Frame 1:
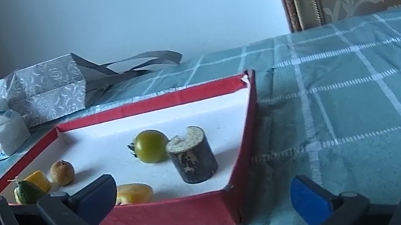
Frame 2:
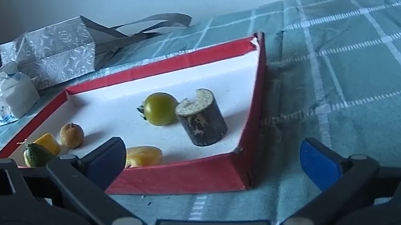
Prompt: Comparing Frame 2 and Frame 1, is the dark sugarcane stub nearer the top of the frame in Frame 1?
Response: No

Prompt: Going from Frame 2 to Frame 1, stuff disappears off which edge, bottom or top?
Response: Bottom

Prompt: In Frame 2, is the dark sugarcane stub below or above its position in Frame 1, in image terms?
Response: Above

